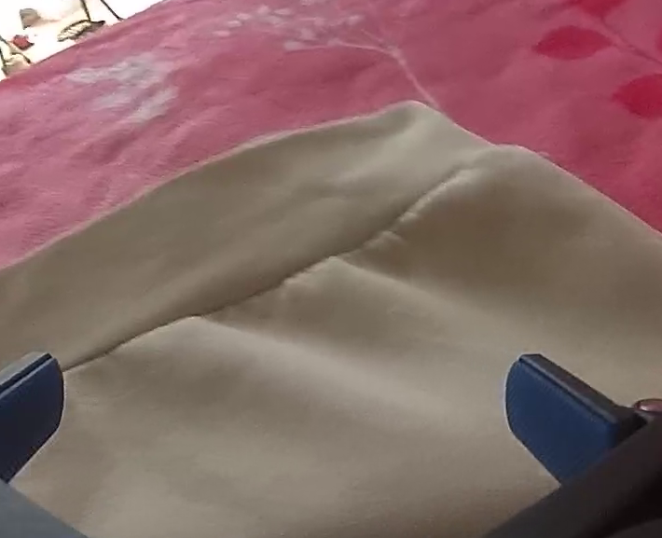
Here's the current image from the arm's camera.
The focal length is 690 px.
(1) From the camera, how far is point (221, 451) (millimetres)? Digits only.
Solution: 216
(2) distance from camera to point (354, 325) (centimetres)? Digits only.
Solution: 25.2
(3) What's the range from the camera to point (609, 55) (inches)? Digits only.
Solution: 15.6
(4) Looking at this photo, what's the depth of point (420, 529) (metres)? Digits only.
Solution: 0.168
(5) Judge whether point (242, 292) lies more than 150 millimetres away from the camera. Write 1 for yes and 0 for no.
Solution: 1
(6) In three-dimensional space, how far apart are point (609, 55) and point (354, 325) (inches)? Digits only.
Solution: 10.5
